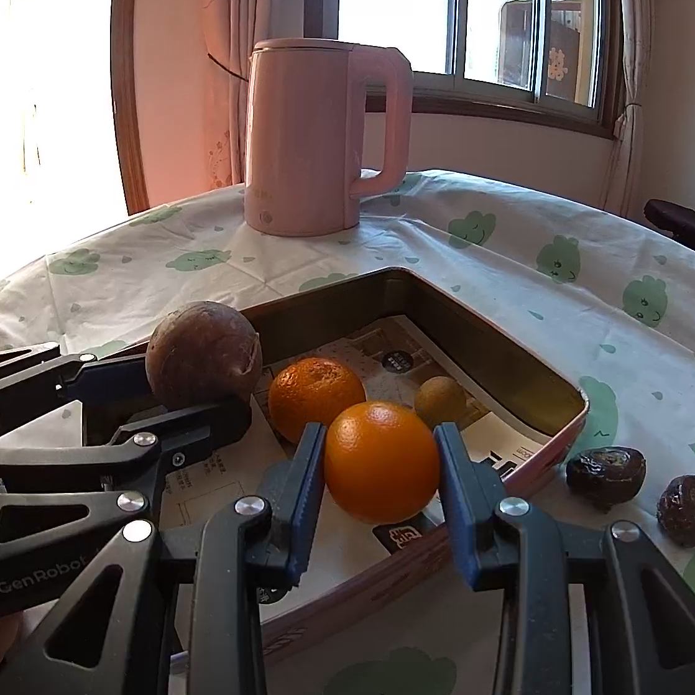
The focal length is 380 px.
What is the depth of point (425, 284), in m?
0.228
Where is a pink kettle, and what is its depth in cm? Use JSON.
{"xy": [321, 135], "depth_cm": 34.5}
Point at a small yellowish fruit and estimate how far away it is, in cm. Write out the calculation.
Position in the image: (439, 401)
Opposite edges: (423, 382), (457, 421)
Span in pixels = √((457 − 423)² + (421 − 382)²) = 52 px
Actual span ≈ 2.6 cm
Distance from the camera = focal length × actual span / span in pixels = 380 × 2.6 / 52 = 19.0 cm
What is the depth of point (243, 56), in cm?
71.6
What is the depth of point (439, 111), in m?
1.183
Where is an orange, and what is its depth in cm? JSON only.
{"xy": [381, 460], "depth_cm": 10.0}
